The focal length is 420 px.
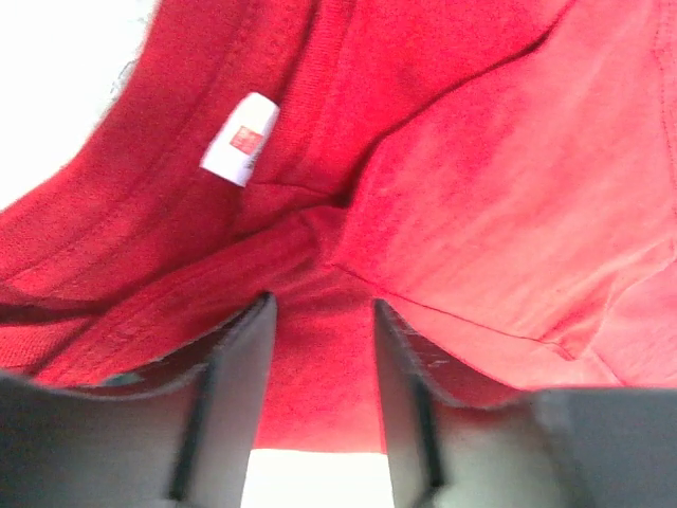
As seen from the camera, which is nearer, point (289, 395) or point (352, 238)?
point (352, 238)

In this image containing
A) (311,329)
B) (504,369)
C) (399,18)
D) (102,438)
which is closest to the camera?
(102,438)

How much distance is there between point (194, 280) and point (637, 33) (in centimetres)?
16.4

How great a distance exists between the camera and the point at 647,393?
3.3cm

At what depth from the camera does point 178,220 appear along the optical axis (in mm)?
116

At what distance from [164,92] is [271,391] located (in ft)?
0.38

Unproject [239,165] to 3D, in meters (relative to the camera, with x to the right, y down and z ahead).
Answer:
(-0.027, -0.025, 0.114)

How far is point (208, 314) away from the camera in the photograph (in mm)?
134

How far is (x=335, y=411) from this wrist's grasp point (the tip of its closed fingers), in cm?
6.7

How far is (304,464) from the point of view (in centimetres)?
23.0

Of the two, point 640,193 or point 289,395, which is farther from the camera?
point 640,193

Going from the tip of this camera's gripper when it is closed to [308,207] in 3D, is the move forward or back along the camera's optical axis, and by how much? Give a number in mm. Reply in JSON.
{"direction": "back", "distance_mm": 20}

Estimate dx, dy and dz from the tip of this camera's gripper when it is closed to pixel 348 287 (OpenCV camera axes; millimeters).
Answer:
(10, -6, 5)

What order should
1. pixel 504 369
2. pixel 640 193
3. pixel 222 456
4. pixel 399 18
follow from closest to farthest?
1. pixel 222 456
2. pixel 399 18
3. pixel 640 193
4. pixel 504 369

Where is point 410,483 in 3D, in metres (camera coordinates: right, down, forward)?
(0.013, 0.040, 0.072)

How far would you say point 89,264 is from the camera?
0.11 m

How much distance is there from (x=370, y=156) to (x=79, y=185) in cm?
8.0

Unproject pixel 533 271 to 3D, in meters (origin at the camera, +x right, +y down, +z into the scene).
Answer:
(0.095, 0.007, 0.198)

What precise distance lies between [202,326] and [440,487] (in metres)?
0.10

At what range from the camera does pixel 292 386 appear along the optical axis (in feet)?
0.56

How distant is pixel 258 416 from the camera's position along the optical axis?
0.13m

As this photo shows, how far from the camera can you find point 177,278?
0.398 feet

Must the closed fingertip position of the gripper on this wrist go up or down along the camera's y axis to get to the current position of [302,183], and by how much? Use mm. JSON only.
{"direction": "up", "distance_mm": 39}

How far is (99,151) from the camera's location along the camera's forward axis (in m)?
0.10

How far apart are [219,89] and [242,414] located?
0.08 meters

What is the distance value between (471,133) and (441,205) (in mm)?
27

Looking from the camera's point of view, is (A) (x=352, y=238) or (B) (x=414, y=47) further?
(A) (x=352, y=238)
